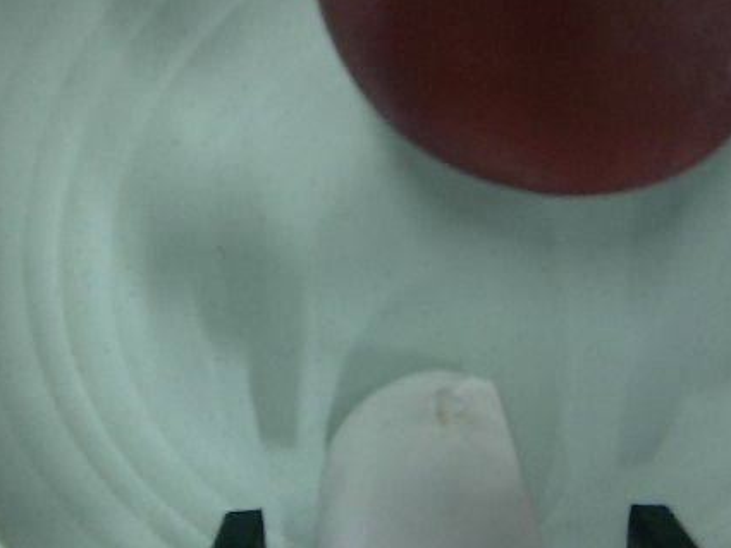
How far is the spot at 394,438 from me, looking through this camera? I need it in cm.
13.9 centimeters
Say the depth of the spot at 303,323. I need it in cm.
15.2 centimeters
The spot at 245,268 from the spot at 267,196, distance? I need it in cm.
1.5 centimeters
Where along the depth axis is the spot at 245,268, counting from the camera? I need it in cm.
14.7 centimeters
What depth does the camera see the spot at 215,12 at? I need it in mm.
124 millimeters
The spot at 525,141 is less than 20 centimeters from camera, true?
yep
